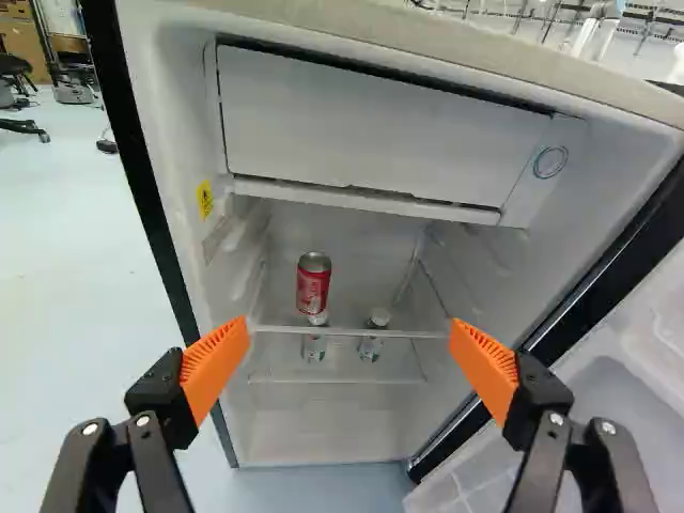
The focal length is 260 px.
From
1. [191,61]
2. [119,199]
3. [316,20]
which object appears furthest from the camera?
[119,199]

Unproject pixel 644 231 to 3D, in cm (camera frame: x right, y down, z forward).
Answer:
(27.5, -3.5, 23.3)

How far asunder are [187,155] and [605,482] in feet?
0.976

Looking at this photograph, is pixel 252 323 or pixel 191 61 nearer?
pixel 191 61

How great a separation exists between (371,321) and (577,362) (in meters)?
0.356

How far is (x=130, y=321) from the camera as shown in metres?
0.798

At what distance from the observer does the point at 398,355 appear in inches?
25.37

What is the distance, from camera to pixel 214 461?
0.565 metres

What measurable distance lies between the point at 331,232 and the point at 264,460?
1.801 ft

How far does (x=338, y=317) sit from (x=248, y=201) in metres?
0.410

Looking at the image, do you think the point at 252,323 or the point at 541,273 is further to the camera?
the point at 252,323

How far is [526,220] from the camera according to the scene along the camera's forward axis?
0.343 metres

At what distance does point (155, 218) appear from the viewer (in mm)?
203

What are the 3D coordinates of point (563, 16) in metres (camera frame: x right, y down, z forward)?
(4.499, -5.412, 5.165)

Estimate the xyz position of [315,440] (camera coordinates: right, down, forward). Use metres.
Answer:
(-0.094, 0.430, 0.634)

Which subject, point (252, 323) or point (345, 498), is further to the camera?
point (345, 498)

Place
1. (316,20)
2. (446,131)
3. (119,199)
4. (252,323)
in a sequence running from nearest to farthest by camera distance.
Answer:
(316,20)
(446,131)
(252,323)
(119,199)

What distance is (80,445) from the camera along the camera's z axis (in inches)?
3.48

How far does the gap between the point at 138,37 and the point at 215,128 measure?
0.099 metres

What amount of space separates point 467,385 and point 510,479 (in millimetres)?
156

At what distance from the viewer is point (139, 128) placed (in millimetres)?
163

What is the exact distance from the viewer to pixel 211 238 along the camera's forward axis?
0.873 ft

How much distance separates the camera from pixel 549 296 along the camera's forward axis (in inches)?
12.40
